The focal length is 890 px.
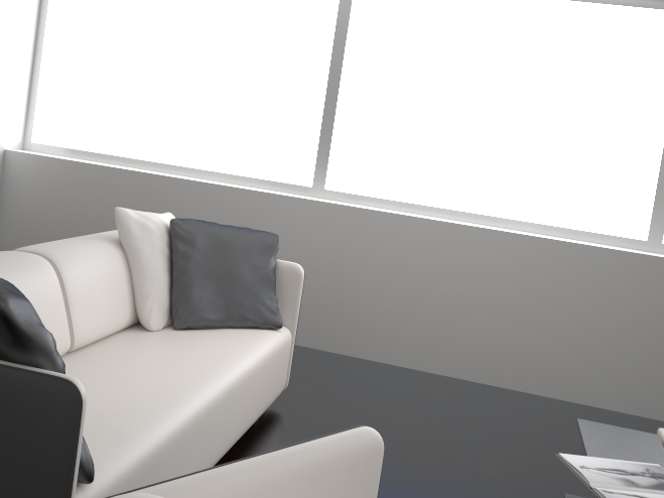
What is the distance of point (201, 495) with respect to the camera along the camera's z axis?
1.46m

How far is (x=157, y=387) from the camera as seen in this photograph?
284cm

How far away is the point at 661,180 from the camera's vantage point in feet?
16.3

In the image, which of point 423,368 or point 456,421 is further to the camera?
point 423,368

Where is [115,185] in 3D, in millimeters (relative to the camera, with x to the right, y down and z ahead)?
(-1356, -394, 5494)

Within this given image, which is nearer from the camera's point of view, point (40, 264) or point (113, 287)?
point (40, 264)

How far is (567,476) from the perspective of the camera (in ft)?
12.4

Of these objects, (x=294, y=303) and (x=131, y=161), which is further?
(x=131, y=161)

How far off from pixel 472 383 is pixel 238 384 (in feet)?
7.19

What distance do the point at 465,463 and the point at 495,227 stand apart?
1790 mm

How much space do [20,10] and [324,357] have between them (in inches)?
115

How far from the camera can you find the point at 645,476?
2894 millimetres

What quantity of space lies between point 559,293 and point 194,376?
8.48 feet

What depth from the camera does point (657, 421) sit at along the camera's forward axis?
191 inches

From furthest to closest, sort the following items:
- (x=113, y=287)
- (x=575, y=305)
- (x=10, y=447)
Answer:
1. (x=575, y=305)
2. (x=113, y=287)
3. (x=10, y=447)

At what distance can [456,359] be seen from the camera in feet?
16.7

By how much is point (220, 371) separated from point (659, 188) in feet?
9.77

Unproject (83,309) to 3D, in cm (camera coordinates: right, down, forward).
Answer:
(-90, 22, 318)

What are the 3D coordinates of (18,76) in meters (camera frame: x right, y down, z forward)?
(-2.04, -1.12, 5.64)

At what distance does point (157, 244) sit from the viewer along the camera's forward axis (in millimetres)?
3713

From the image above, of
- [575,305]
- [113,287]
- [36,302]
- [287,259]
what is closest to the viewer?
[36,302]

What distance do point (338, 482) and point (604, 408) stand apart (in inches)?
139

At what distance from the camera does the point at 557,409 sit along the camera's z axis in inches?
188
